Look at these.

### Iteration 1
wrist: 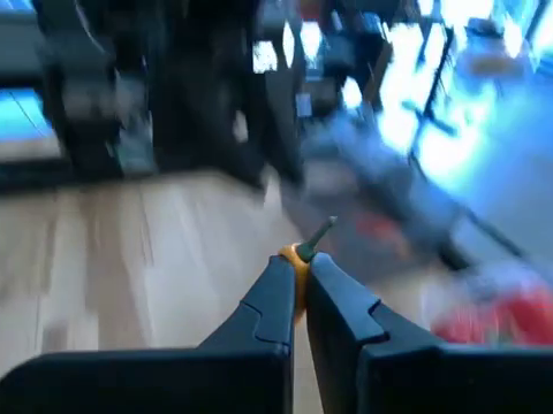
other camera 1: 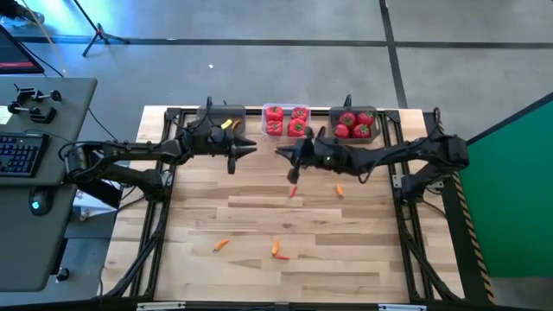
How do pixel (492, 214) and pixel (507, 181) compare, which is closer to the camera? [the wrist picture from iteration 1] Pixel (492, 214).
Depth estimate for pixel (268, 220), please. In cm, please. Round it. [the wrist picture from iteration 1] 47 cm.

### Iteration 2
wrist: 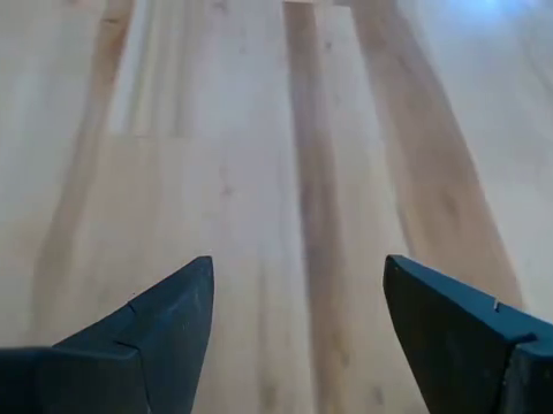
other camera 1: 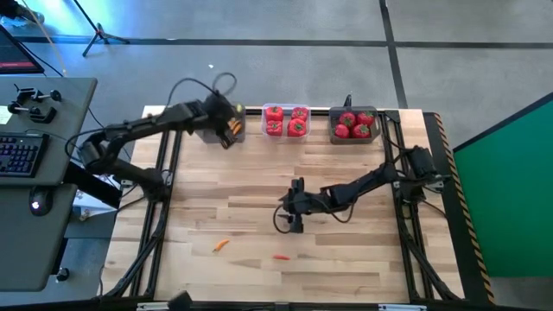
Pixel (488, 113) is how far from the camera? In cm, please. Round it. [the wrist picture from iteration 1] 346 cm.
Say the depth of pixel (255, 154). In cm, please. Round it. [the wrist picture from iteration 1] 19 cm.
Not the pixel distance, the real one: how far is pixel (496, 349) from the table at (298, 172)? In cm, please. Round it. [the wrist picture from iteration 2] 12 cm.
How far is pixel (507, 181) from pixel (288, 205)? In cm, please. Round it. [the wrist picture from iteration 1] 245 cm.
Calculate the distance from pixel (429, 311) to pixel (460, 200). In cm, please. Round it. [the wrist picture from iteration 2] 10 cm.
